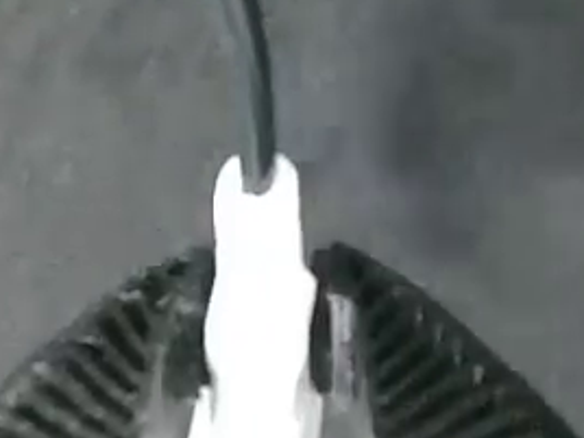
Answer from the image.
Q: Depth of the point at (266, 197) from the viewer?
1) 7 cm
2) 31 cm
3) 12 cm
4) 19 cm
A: 3)
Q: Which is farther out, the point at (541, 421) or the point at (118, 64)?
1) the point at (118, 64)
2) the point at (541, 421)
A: 1)
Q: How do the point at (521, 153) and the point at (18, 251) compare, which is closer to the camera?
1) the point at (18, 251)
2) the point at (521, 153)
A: 2)
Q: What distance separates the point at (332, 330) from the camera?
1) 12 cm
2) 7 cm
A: 1)
